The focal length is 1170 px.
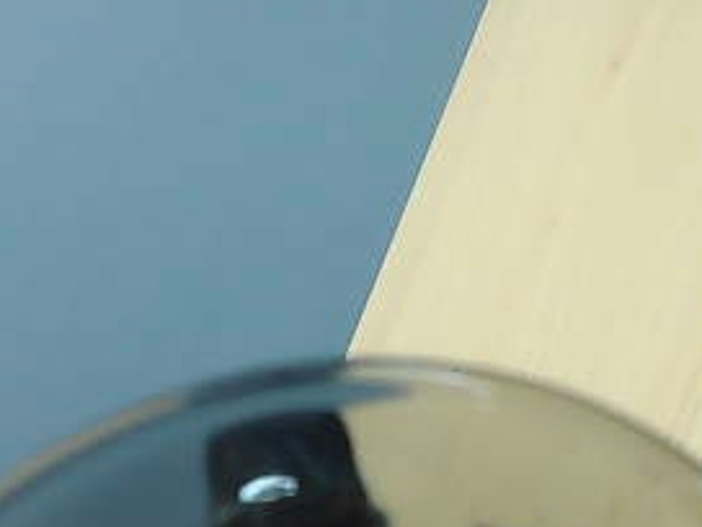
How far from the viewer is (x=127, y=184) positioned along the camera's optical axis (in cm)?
70.9

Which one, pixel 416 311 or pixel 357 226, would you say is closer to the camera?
pixel 416 311

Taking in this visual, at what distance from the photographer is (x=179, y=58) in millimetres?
717

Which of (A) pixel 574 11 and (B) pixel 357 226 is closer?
(A) pixel 574 11

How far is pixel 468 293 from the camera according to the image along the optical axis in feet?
2.150

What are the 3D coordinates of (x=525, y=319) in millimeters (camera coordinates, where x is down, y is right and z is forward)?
(28, 88, 589)

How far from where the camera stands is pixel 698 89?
541 millimetres

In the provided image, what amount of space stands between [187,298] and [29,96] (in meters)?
0.141

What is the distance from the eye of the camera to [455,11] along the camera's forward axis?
0.791m

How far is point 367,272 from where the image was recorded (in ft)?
2.541

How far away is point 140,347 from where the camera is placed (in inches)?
28.24

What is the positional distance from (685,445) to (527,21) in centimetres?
36.6

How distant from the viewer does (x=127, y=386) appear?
71.6 centimetres

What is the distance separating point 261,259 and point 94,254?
0.100 metres

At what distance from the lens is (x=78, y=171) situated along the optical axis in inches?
27.50

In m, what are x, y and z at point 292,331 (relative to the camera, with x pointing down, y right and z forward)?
(0.044, -0.037, 0.756)

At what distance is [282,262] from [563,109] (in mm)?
209

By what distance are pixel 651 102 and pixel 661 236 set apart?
3.39 inches

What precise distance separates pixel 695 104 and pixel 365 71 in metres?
0.278

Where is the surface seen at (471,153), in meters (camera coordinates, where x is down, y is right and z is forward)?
(-0.068, 0.074, 0.727)
